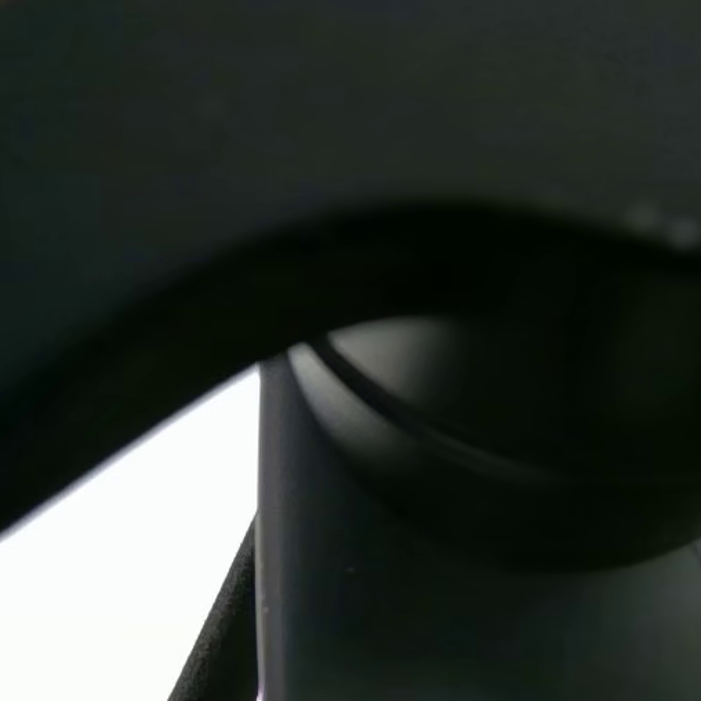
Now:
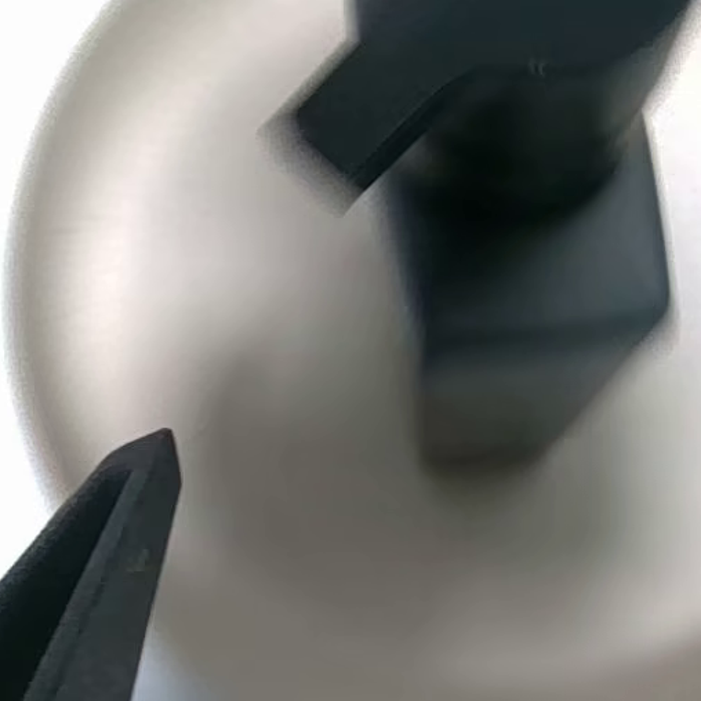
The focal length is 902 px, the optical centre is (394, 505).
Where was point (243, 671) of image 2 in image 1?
out of view
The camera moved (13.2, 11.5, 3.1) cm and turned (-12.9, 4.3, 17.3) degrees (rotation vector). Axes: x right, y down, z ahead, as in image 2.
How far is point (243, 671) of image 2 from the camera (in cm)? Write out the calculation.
Same point in image 1: out of view, so can't triangulate
Depth by eye ≈ 20.4 cm
